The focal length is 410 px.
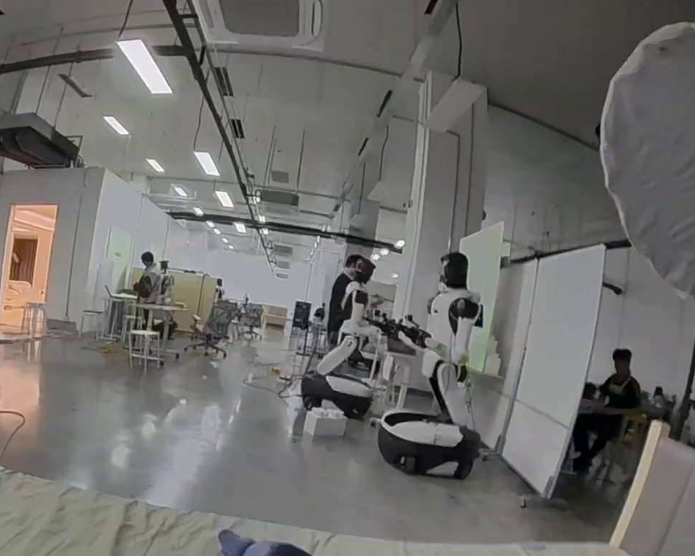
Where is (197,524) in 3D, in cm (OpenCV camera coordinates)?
(-29.2, 49.9, 68.7)

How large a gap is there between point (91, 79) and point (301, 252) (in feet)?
16.715

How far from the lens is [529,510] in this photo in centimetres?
230.1

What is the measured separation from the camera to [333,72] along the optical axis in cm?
674.5

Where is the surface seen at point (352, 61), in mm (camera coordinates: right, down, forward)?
(274, -3631, 6489)

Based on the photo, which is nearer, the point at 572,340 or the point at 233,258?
the point at 572,340

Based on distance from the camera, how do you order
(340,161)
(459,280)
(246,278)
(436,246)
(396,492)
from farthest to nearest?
(340,161)
(246,278)
(436,246)
(459,280)
(396,492)

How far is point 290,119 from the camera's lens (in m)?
8.030

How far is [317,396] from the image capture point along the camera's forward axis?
3.752m

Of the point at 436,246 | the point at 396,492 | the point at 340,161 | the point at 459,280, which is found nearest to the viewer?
the point at 396,492

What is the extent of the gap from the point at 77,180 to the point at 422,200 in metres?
5.681

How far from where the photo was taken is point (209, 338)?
19.931ft

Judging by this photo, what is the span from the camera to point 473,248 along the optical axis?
4.490 m

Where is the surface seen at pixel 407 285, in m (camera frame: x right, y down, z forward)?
(0.891, 0.085, 6.157)

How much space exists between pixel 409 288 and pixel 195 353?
338.2 centimetres

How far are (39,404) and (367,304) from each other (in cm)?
293.4

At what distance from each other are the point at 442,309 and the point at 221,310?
14.616 ft

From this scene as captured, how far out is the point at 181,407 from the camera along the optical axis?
124.50 inches

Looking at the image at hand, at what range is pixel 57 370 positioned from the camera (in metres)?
3.452

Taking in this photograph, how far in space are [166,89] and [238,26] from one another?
1.879 meters

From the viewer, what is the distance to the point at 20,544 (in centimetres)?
42.3

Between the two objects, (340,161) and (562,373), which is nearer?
(562,373)
